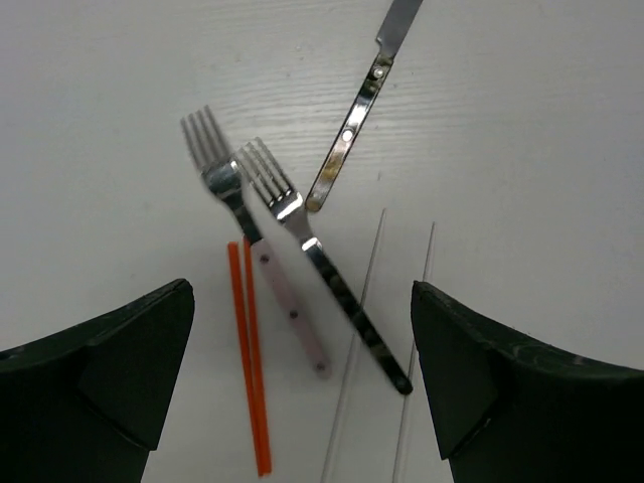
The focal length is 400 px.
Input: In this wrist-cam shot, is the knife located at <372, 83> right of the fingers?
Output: Yep.
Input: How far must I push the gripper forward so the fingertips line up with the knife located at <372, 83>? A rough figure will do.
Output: 17 cm.
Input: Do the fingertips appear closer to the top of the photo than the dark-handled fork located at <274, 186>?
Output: Nope.
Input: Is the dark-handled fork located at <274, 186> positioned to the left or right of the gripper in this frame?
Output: Left.
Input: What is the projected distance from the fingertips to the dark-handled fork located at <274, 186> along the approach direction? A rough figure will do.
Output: 13 cm.
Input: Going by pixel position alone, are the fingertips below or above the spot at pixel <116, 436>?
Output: Above.
